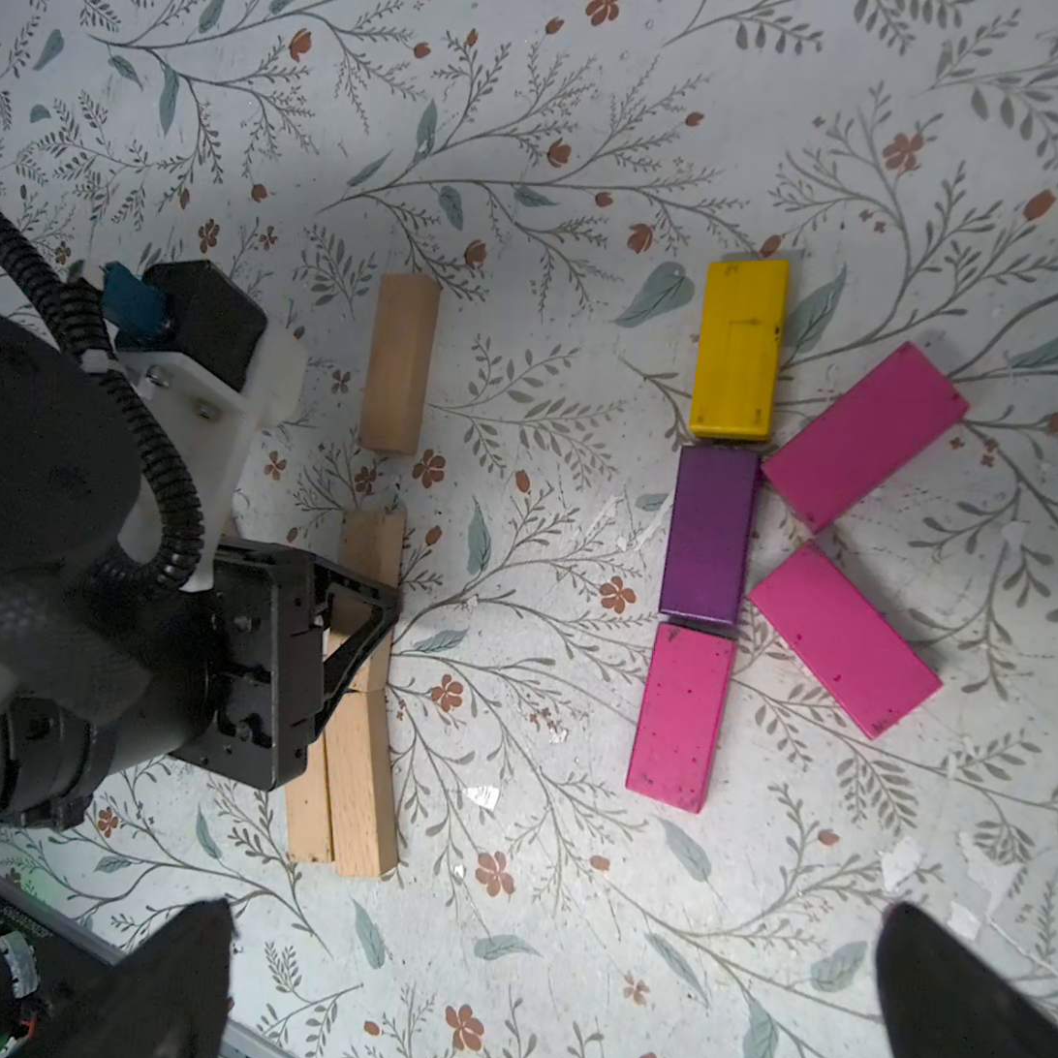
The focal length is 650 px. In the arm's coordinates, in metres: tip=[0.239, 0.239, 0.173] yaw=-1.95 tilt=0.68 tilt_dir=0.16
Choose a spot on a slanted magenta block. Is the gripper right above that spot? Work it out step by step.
Slanted magenta block: at (687, 680)
Going straight down, the gripper lands at: (726, 762)
Gap right in the picture ≈ -0.011 m
Gap up in the picture ≈ 0.029 m
Picture right, in the arm's axes = (cos(yaw), sin(yaw)) = (cos(-1.95), sin(-1.95)) = (-0.370, -0.929)
Picture up, in the arm's axes = (-sin(yaw), cos(yaw)) = (0.929, -0.370)
Move = gap right × picture right + gap up × picture up = -0.011 × (-0.370, -0.929) + 0.029 × (0.929, -0.370) = (0.031, -0.001) m
Target = tip + move = (0.239, 0.239) + (0.031, -0.001) = (0.270, 0.238) m
Length of the move = √(0.031² + (-0.001)²) = 0.031 m
Lined up (within 0.02 m)? 0.031 ≥ 0.02, so no
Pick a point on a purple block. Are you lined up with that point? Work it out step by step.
Purple block: at (713, 511)
Going straight down, the gripper lands at: (726, 762)
Gap right in the picture ≈ -0.001 m
Gap up in the picture ≈ 0.087 m
Picture right, in the arm's axes = (cos(yaw), sin(yaw)) = (cos(-1.95), sin(-1.95)) = (-0.370, -0.929)
Picture up, in the arm's axes = (-sin(yaw), cos(yaw)) = (0.929, -0.370)
Move = gap right × picture right + gap up × picture up = -0.001 × (-0.370, -0.929) + 0.087 × (0.929, -0.370) = (0.081, -0.031) m
Target = tip + move = (0.239, 0.239) + (0.081, -0.031) = (0.320, 0.208) m
Length of the move = √(0.081² + (-0.031)²) = 0.087 m
Lined up (within 0.02 m)? 0.087 ≥ 0.02, so no
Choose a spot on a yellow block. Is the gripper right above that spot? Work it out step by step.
Yellow block: at (745, 288)
Going straight down, the gripper lands at: (726, 762)
Gap right in the picture ≈ 0.013 m
Gap up in the picture ≈ 0.162 m
Picture right, in the arm's axes = (cos(yaw), sin(yaw)) = (cos(-1.95), sin(-1.95)) = (-0.370, -0.929)
Picture up, in the arm's axes = (-sin(yaw), cos(yaw)) = (0.929, -0.370)
Move = gap right × picture right + gap up × picture up = 0.013 × (-0.370, -0.929) + 0.162 × (0.929, -0.370) = (0.146, -0.072) m
Target = tip + move = (0.239, 0.239) + (0.146, -0.072) = (0.385, 0.167) m
Length of the move = √(0.146² + (-0.072)²) = 0.163 m
Lined up (within 0.02 m)? 0.163 ≥ 0.02, so no
